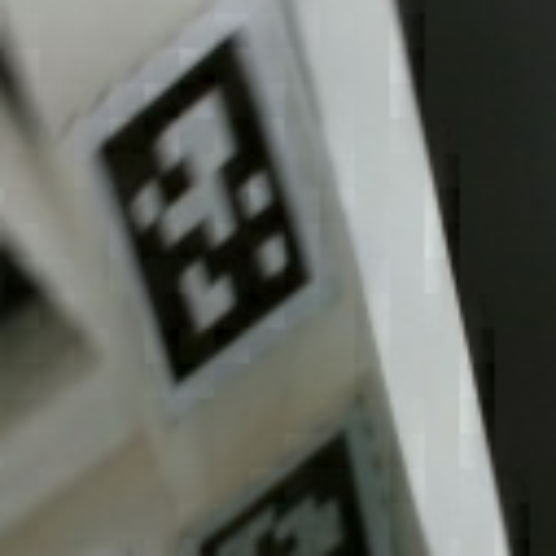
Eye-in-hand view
Between the surface at (28, 15) and the surface at (466, 299), the one more in the foreground is the surface at (28, 15).
The distance from the surface at (330, 374) to the surface at (466, 299) is 113 millimetres.
Between the surface at (41, 391) and the surface at (475, 339), the nearer to the camera turns out to be the surface at (41, 391).
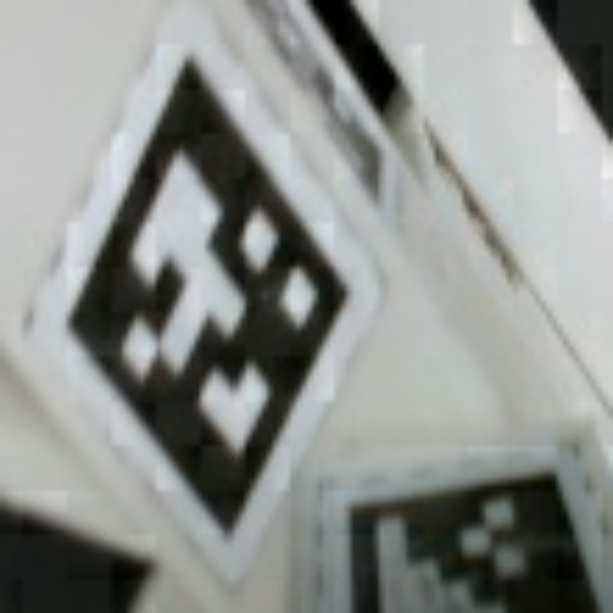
Between the surface at (259, 548) and the surface at (604, 247), the one more in the foreground is the surface at (259, 548).
The distance from the surface at (186, 30) to the surface at (604, 247) is 100 millimetres.
Between the surface at (91, 565) and the surface at (108, 64), the nearer to the camera turns out to be the surface at (108, 64).
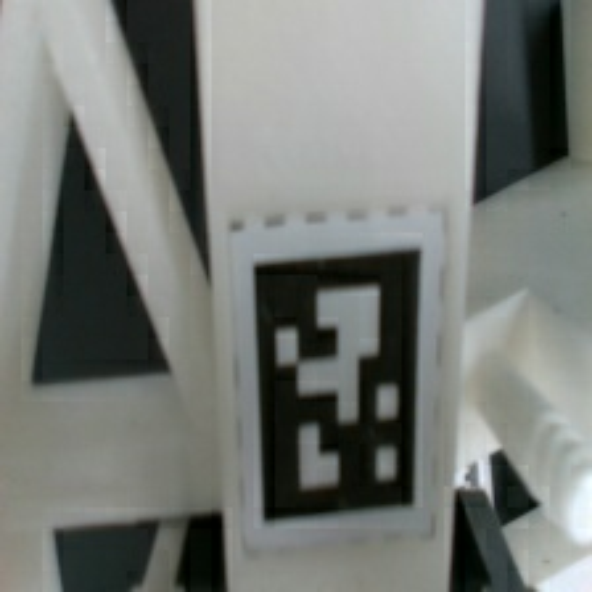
The distance from the surface at (511, 138) to the surface at (138, 315) is 188 millimetres.
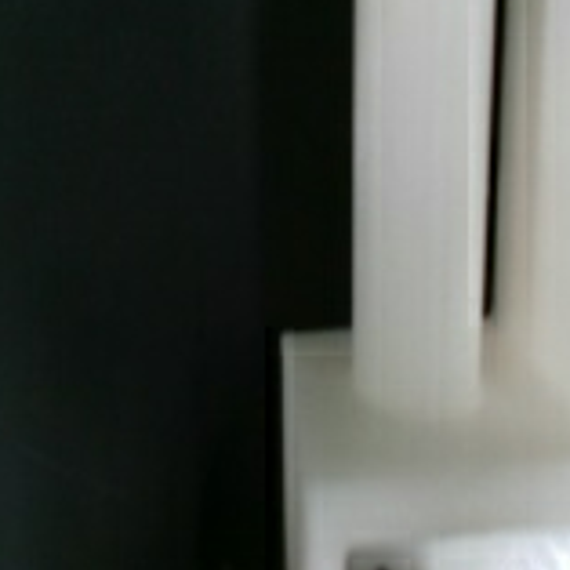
The distance from the surface at (103, 303) to the surface at (157, 30) is 23 millimetres.
